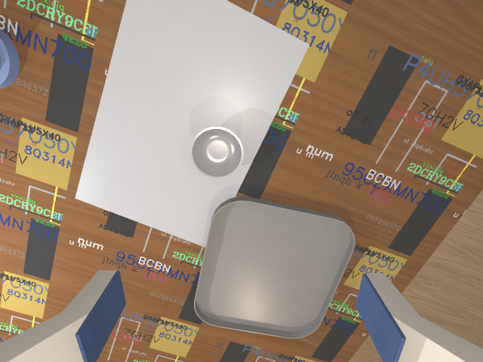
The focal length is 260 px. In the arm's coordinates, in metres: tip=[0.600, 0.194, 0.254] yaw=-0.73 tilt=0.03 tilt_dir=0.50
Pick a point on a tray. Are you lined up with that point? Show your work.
Tray: pixel (271, 267)
Spot straight below the gripper: (240, 143)
Gap right in the image: about 0.062 m
Gap up in the image: about -0.244 m
Image right, in the arm's axes = (cos(yaw), sin(yaw)) = (cos(-0.73), sin(-0.73)) = (0.745, -0.667)
Image up, in the arm's axes = (-sin(yaw), cos(yaw)) = (0.667, 0.745)
Move = gap right * image right + gap up * image up = 0.062 * (0.745, -0.667) + (-0.244) * (0.667, 0.745) = (-0.117, -0.223) m
Goal = tip + move = (0.600, 0.194) + (-0.117, -0.223) = (0.483, -0.029) m
Length of the move = sqrt((-0.117)^2 + (-0.223)^2) = 0.252 m
Lined up (within 0.02 m)? 0.252 >= 0.02, so no
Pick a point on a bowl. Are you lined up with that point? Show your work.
Bowl: pixel (216, 152)
Spot straight below the gripper: (240, 143)
Gap right in the image: about -0.037 m
Gap up in the image: about -0.020 m
Image right, in the arm's axes = (cos(yaw), sin(yaw)) = (cos(-0.73), sin(-0.73)) = (0.745, -0.667)
Image up, in the arm's axes = (-sin(yaw), cos(yaw)) = (0.667, 0.745)
Move = gap right * image right + gap up * image up = -0.037 * (0.745, -0.667) + (-0.020) * (0.667, 0.745) = (-0.041, 0.010) m
Goal = tip + move = (0.600, 0.194) + (-0.041, 0.010) = (0.559, 0.204) m
Length of the move = sqrt((-0.041)^2 + 0.010^2) = 0.042 m
Lined up (within 0.02 m)? 0.042 >= 0.02, so no
